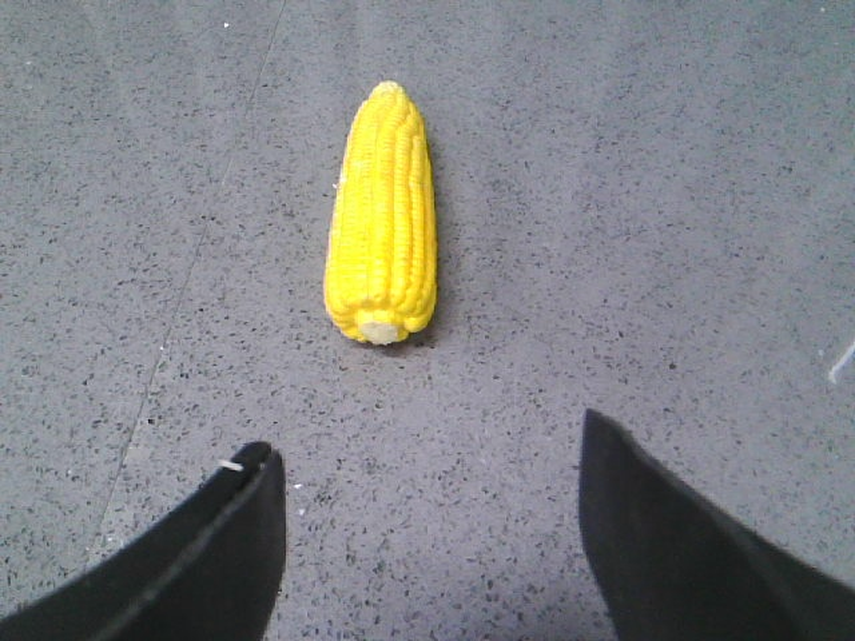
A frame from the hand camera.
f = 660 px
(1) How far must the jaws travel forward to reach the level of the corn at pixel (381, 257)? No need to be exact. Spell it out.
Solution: Eighteen centimetres
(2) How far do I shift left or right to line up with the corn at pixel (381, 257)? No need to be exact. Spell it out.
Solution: Left two centimetres
